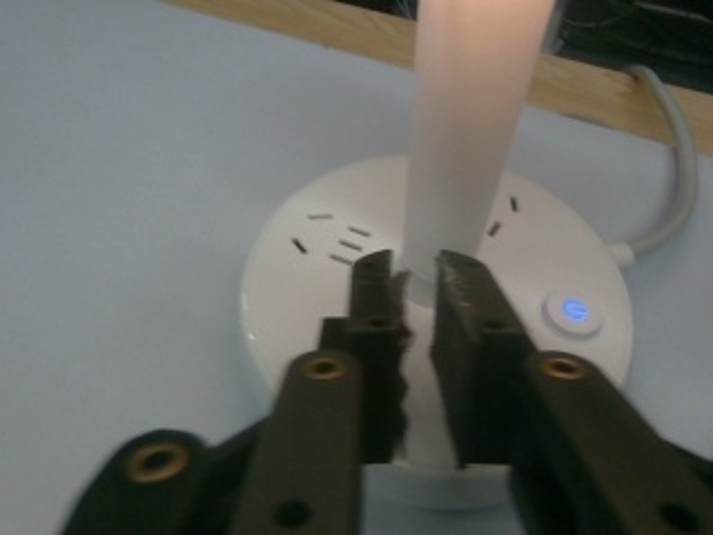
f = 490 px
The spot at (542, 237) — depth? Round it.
15 cm from the camera.
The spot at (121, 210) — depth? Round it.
20 cm from the camera.
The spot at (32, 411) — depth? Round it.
15 cm from the camera.
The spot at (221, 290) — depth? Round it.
18 cm from the camera.
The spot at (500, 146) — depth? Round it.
9 cm from the camera.
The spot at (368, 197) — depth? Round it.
16 cm from the camera.
